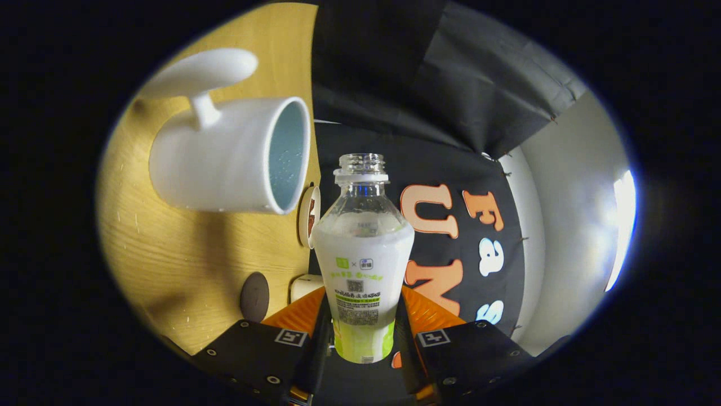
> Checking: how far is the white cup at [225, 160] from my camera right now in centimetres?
4.9 centimeters
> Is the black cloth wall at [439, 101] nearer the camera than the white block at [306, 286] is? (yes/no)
No
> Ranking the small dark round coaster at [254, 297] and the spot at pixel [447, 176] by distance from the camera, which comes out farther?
The spot at pixel [447, 176]
